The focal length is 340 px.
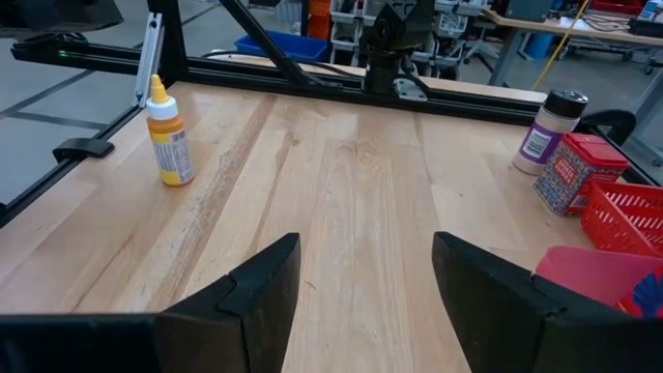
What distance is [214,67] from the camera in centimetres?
63.3

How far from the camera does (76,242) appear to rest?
0.30 m

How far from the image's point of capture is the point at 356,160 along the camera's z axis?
17.86 inches

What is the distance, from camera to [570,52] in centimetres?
432.4

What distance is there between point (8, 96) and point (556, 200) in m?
2.97

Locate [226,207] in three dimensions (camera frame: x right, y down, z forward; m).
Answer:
(-0.114, 0.020, 0.356)

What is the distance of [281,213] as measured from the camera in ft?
1.17

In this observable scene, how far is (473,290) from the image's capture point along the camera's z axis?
8.0 centimetres

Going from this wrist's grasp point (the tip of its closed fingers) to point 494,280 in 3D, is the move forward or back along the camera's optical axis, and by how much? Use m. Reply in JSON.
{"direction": "back", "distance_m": 0.037}

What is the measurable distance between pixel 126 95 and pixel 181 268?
2.50 m

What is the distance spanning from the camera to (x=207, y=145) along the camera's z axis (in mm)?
443

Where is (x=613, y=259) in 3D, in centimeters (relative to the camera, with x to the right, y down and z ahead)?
(22.3, 5.6, 26.4)

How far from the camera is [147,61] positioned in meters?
0.51

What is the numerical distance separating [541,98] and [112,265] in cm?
77.2

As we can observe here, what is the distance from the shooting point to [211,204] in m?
0.36

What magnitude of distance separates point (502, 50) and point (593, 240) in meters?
2.33

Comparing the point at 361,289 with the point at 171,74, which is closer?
the point at 361,289

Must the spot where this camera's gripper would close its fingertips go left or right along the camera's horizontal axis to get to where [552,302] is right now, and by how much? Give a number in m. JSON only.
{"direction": "right", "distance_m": 0.030}

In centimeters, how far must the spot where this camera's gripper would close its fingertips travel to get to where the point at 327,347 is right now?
17.4

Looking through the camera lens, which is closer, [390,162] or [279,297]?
[279,297]

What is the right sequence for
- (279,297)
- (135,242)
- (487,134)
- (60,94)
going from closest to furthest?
(279,297), (135,242), (487,134), (60,94)

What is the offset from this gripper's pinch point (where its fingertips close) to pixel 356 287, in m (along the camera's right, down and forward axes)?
(0.010, 0.068, 0.186)

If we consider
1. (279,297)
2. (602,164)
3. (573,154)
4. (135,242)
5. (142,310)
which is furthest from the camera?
(573,154)

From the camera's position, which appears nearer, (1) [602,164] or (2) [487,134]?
(1) [602,164]

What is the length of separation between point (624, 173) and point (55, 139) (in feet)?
7.78

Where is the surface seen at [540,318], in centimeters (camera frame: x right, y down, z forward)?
(3.6, 2.3, 5.8)

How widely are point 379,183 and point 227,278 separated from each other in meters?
0.35
